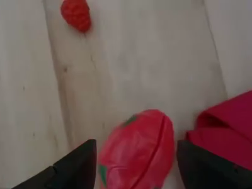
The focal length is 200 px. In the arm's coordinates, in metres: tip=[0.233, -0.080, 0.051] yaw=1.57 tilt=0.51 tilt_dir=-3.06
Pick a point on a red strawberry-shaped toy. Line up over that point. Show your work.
Red strawberry-shaped toy: pixel (135, 159)
Where the gripper would land: (136, 150)
Gap right in the picture ≈ -0.001 m
Gap up in the picture ≈ -0.005 m
Picture right, in the arm's axes = (cos(yaw), sin(yaw)) = (cos(1.57), sin(1.57)) = (0.001, 1.000)
Picture up, in the arm's axes = (-sin(yaw), cos(yaw)) = (-1.000, 0.001)
Move = gap right × picture right + gap up × picture up = -0.001 × (0.001, 1.000) + (-0.005) × (-1.000, 0.001) = (0.005, -0.001) m
New position = tip + move = (0.233, -0.080) + (0.005, -0.001) = (0.238, -0.081) m
Length of the move = √(0.005² + (-0.001)²) = 0.005 m
Lined up before moving (within 0.02 m)? 0.005 < 0.02, so yes
